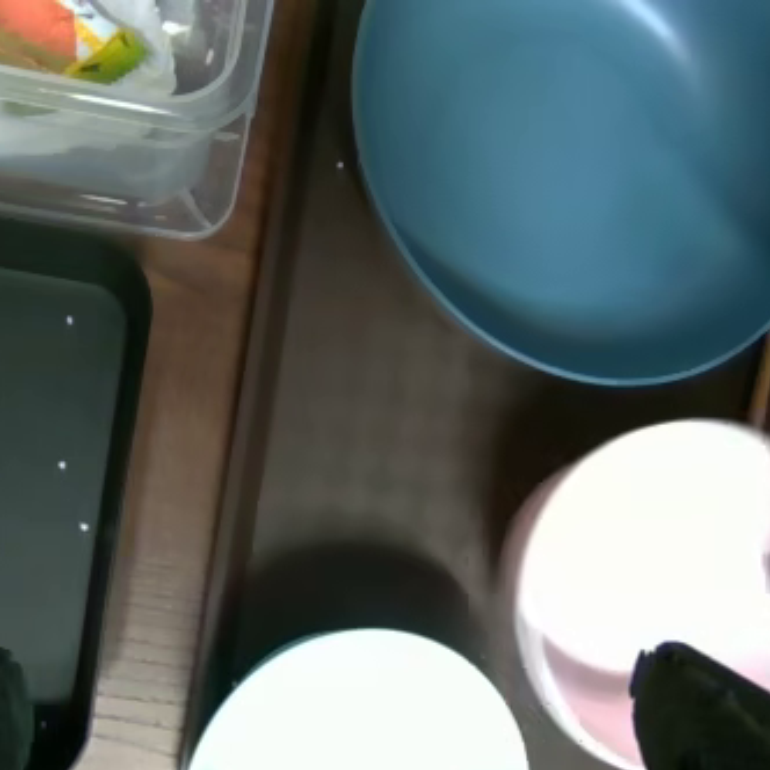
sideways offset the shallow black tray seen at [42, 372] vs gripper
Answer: Something like 105 mm to the left.
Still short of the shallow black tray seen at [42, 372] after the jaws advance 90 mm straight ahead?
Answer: Yes
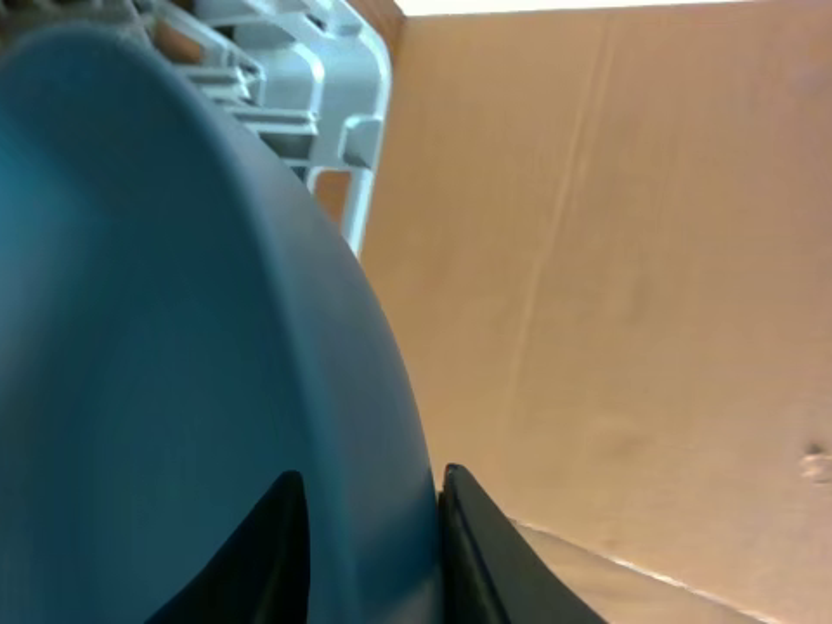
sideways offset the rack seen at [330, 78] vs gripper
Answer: Something like 20 mm to the left.
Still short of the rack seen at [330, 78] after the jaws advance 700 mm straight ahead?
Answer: No
